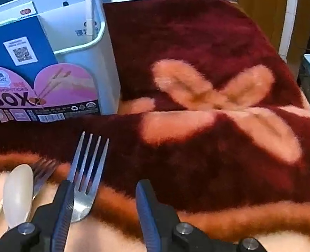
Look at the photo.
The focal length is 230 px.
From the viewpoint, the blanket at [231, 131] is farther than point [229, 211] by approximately 4 centimeters.
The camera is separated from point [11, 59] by 14 centimeters.
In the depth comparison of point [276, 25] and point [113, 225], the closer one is point [113, 225].
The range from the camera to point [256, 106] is 21 centimeters.
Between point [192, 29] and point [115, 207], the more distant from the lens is point [192, 29].
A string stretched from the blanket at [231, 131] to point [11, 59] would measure 18 centimeters.
